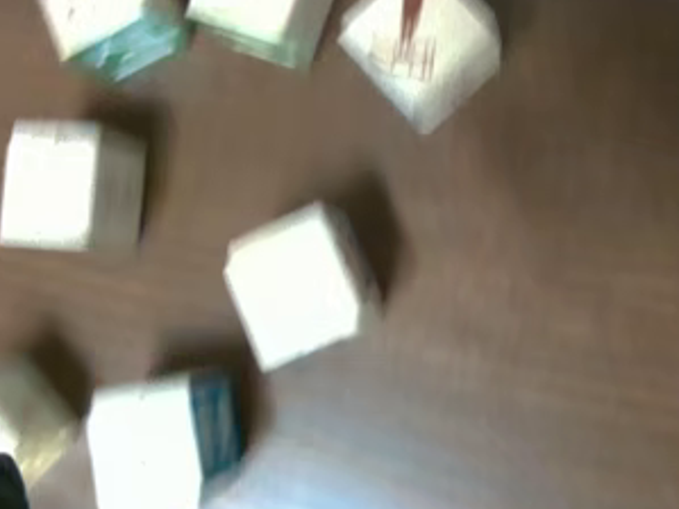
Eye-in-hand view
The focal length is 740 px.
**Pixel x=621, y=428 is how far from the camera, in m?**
0.200

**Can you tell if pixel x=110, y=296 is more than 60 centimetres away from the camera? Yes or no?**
No

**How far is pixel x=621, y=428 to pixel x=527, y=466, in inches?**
1.1

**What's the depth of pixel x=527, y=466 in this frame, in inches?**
8.1

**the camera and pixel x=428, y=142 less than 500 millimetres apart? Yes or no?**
Yes

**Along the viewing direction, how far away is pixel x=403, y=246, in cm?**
21.7

